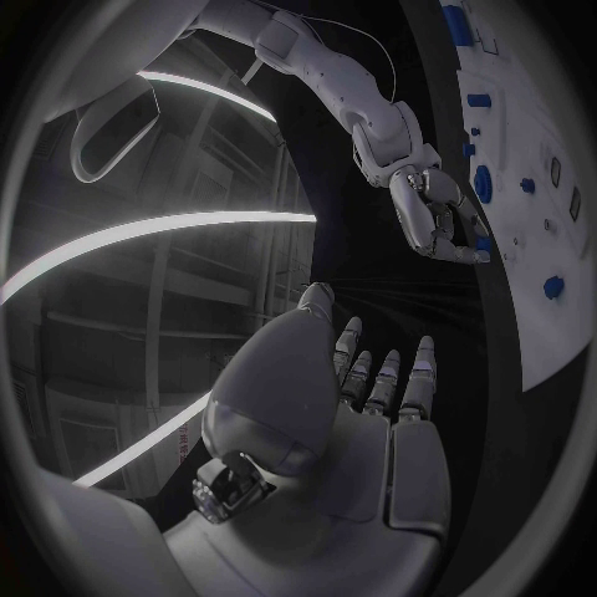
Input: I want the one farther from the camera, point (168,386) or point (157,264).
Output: point (168,386)
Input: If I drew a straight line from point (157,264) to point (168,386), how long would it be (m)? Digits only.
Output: 1.30
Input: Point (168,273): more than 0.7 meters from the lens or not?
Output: yes
